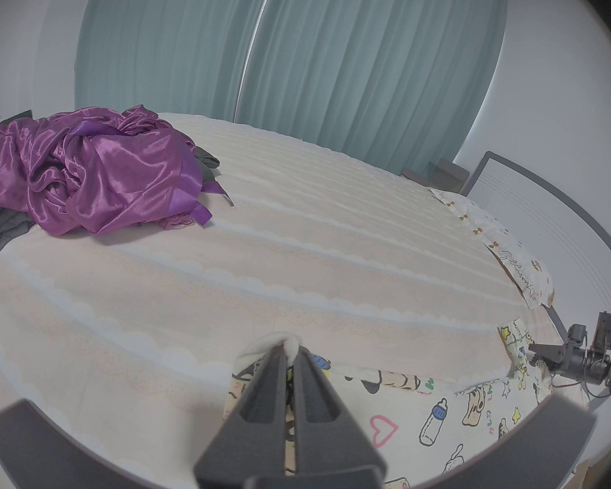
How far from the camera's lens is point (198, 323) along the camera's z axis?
0.382 ft

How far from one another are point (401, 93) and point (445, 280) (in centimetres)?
133.8

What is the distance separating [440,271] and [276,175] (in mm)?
361

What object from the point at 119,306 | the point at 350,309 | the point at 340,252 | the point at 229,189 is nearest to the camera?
the point at 119,306

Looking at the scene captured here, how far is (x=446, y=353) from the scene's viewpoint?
0.162m

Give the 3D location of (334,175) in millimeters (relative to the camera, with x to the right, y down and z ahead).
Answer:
(82, -194, 525)

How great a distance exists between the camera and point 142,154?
145 mm

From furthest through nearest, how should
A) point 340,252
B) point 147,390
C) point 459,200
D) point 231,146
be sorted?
point 459,200 → point 231,146 → point 340,252 → point 147,390

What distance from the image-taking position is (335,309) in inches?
6.62

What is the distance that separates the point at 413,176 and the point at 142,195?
159.4 cm

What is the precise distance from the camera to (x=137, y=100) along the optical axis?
0.840 m

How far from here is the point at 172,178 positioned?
0.161m

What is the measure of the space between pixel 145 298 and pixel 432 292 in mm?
328

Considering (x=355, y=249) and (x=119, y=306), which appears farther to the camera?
(x=355, y=249)

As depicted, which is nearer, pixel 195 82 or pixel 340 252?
pixel 340 252

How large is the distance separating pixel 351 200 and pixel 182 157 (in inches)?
12.90

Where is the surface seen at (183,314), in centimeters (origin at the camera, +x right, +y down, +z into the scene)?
(-8.8, 5.1, 11.7)

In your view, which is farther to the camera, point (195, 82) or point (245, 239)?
point (195, 82)

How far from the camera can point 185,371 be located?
3.53 inches

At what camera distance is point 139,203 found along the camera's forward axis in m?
0.138

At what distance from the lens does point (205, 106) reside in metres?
0.967

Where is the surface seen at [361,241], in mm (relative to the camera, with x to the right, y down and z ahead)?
(82, -4, 277)

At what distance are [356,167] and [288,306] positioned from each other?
743 mm
